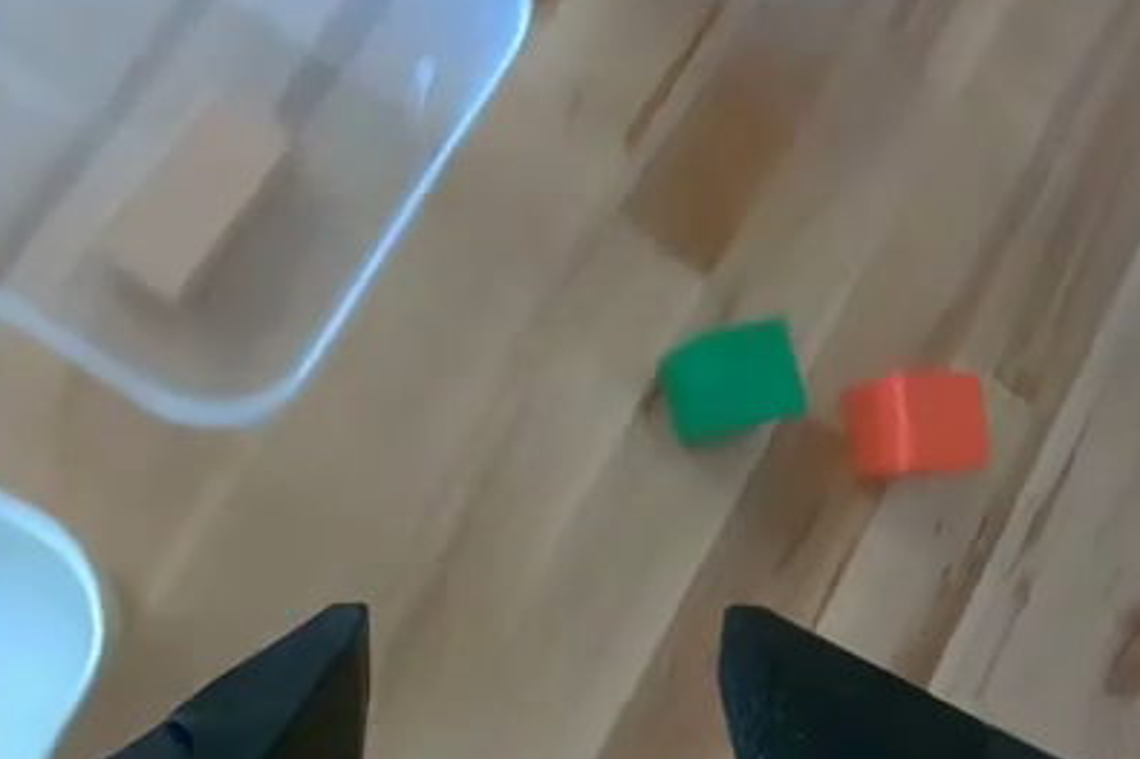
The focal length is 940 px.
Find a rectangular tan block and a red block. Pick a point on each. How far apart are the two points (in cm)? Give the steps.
Rectangular tan block: at (177, 220), depth ≈ 26.3 cm
Red block: at (916, 419), depth ≈ 28.6 cm
Offset across the image ≈ 22.6 cm
Depth offset = 28.6 - 26.3 = 2.3 cm
Straight-line distance = sqrt(offset across the image^2 + depth offset^2) = sqrt(22.6^2 + 2.3^2) = 22.7 cm
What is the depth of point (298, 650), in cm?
9.0
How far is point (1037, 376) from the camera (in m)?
0.33
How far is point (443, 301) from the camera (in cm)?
29.2
